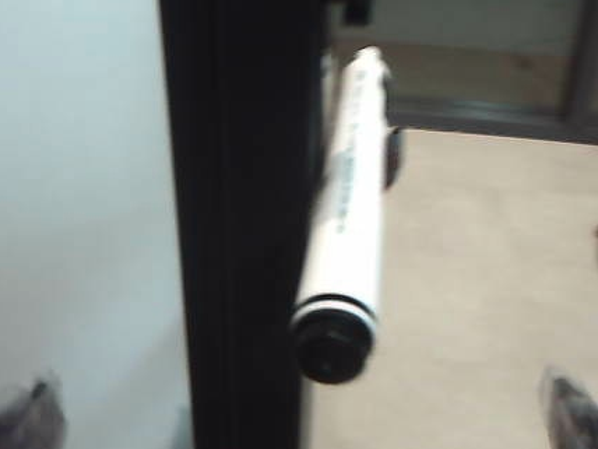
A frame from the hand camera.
> In the left-right direction, how far is the glossy pale grey-white whiteboard near 44,263 from the fingers? Tell me briefly.
Estimate: 9 cm left.
> How far does the TCP still need to travel forward to reach the level of the glossy pale grey-white whiteboard near 44,263? Tell me briefly.
8 cm or so.
